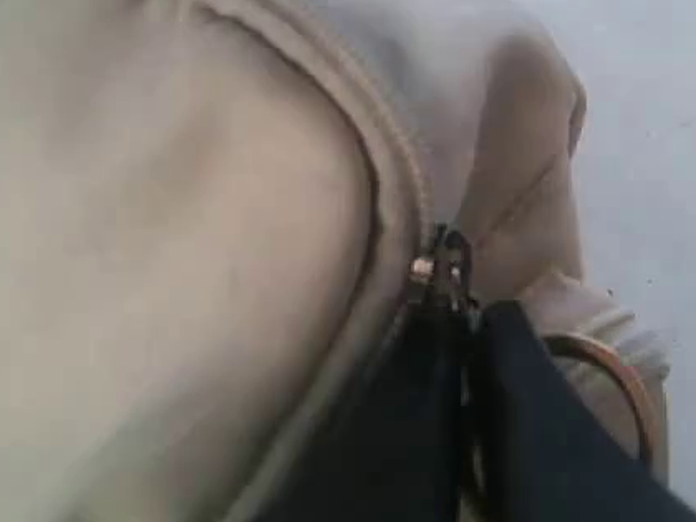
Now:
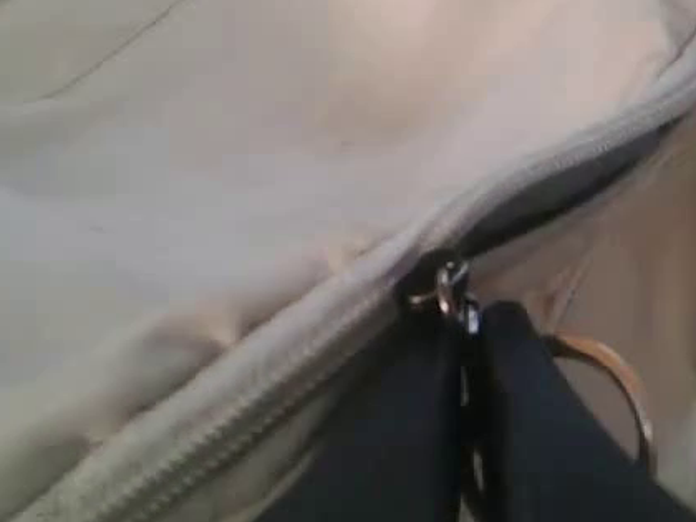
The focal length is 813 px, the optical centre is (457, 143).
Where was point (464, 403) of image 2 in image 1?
on the gripper
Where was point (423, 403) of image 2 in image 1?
on the gripper
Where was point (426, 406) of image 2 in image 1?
on the gripper
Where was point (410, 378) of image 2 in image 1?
on the gripper
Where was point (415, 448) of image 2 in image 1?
on the gripper
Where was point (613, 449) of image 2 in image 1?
on the gripper
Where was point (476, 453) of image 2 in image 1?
on the gripper
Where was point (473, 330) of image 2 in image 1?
on the gripper
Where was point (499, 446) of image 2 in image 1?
on the gripper
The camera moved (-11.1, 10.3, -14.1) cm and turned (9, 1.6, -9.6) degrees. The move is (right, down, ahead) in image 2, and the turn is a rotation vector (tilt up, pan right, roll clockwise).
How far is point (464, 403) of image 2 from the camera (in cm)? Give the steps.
Same point in image 1: it moves with the camera, so can't triangulate
Depth: about 10.4 cm
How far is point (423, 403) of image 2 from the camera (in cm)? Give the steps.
Same point in image 1: it moves with the camera, so can't triangulate
Depth: about 8.7 cm
